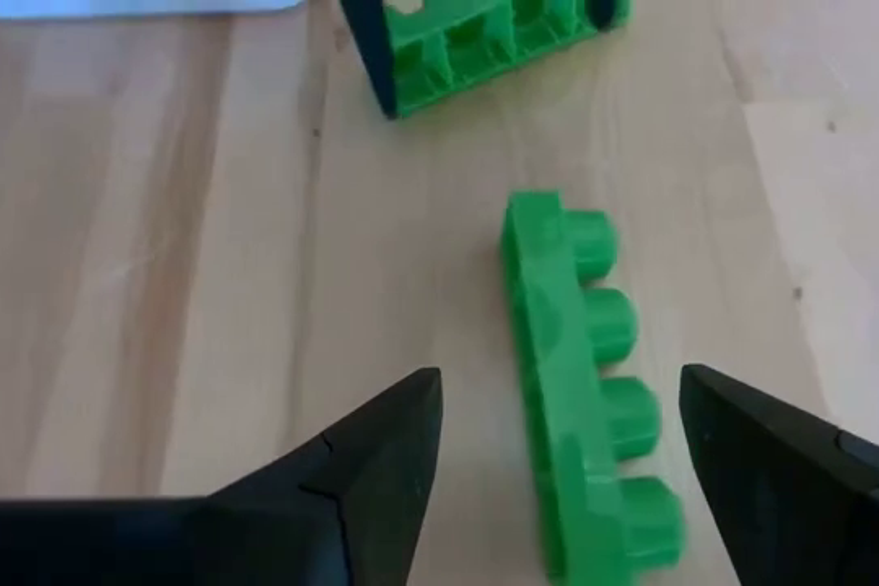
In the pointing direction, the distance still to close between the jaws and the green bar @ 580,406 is 3.3 cm.
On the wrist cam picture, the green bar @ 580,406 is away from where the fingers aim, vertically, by 2.7 cm down.
